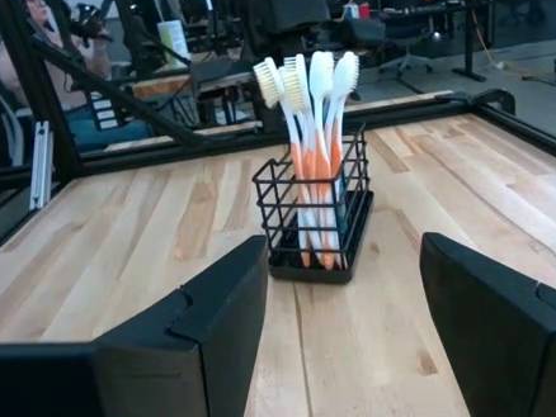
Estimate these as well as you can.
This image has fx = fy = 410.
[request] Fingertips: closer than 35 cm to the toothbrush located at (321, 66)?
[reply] Yes
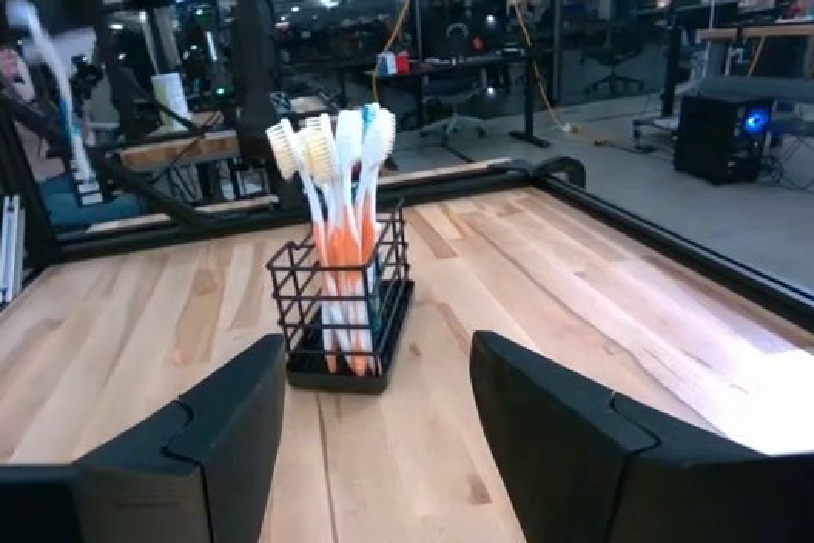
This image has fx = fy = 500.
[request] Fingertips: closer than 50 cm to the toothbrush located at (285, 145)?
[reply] Yes
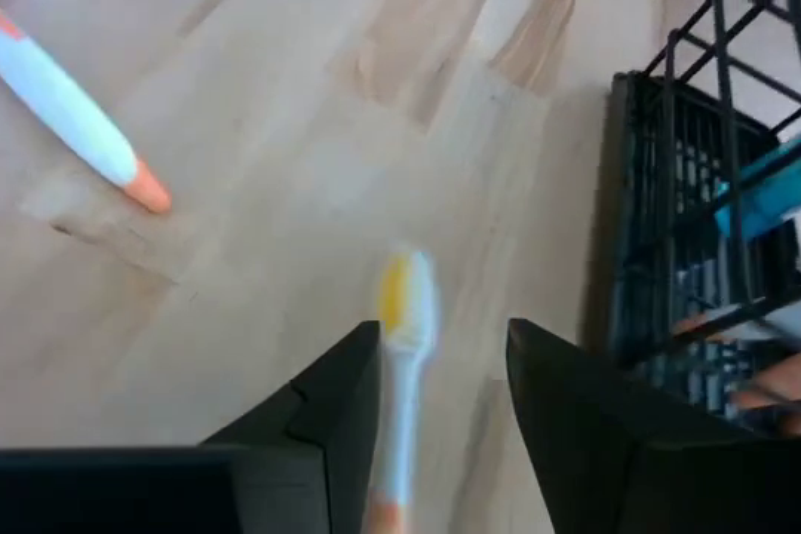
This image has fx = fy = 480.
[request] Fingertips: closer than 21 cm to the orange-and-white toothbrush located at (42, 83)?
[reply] Yes
